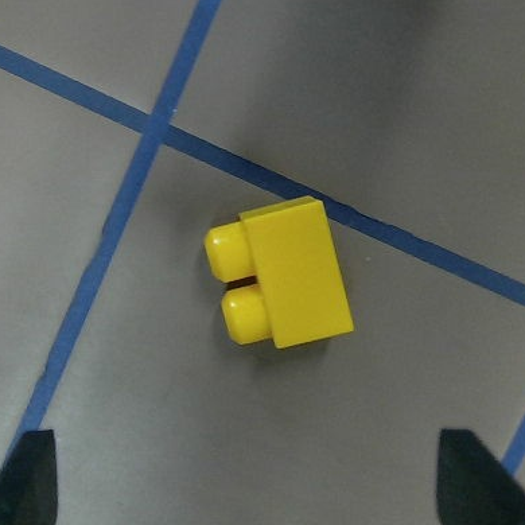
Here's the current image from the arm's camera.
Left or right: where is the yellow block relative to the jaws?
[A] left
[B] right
[B]

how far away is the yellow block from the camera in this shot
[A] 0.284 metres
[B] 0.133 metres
[A]

